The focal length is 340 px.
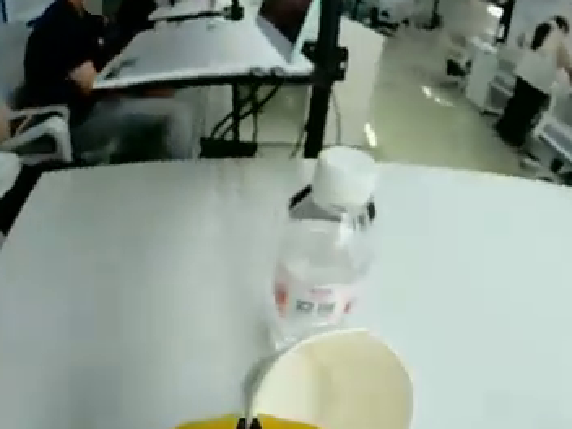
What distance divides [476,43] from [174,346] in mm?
4124

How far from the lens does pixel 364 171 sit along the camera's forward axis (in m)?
0.17

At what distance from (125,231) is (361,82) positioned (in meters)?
1.75

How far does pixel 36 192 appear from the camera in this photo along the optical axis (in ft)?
1.28

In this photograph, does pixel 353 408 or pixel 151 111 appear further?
pixel 151 111

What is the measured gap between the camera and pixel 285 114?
85.75 inches

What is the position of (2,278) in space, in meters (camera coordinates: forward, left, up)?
(0.276, 0.308, -0.063)

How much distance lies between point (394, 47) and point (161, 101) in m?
4.00

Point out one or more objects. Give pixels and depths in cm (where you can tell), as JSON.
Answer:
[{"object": "paper cup", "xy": [342, 398], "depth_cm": 12.3}, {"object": "water bottle", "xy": [324, 272]}]

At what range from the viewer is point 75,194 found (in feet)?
1.30

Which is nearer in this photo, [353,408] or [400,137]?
[353,408]

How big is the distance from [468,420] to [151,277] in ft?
1.09

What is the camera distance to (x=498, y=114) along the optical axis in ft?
10.12

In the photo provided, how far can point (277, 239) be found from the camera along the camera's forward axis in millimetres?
373

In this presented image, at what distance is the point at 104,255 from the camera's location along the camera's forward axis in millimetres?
324

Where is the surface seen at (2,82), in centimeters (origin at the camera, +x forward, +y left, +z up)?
(103.0, 118.5, 62.8)

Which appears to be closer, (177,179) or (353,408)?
(353,408)

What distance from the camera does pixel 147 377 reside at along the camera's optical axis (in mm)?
234
